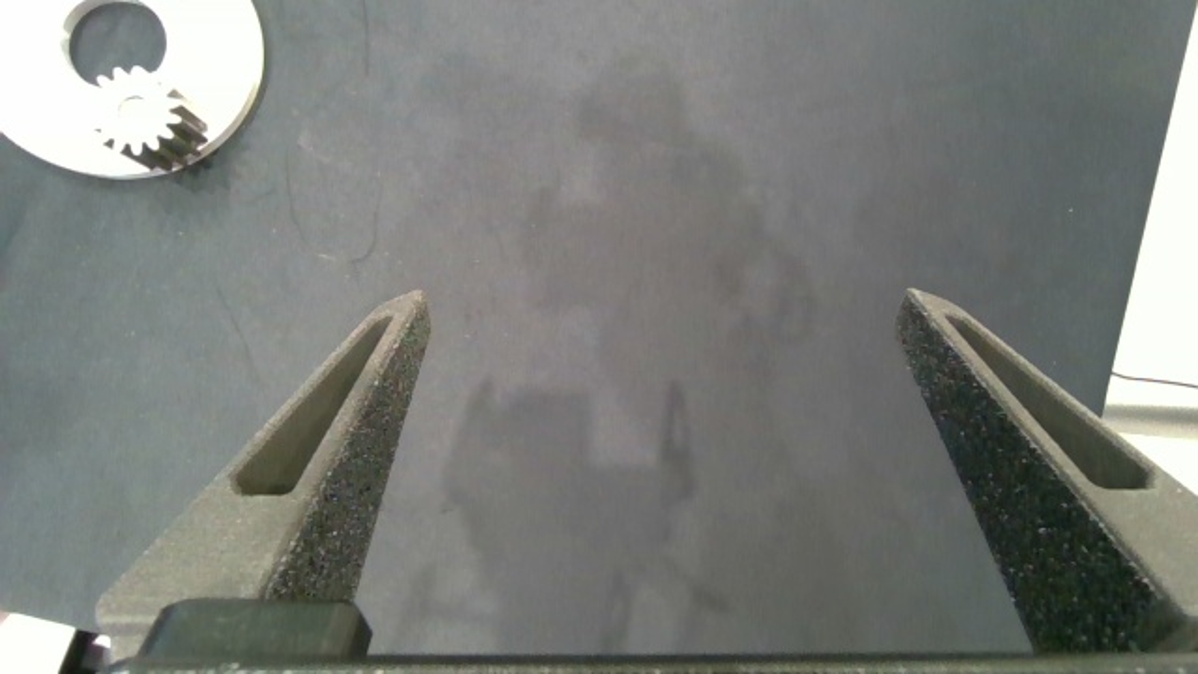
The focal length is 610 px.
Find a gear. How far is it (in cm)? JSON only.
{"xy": [152, 130], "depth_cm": 28.2}
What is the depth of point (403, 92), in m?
0.333
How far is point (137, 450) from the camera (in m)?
0.306
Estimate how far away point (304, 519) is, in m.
0.072
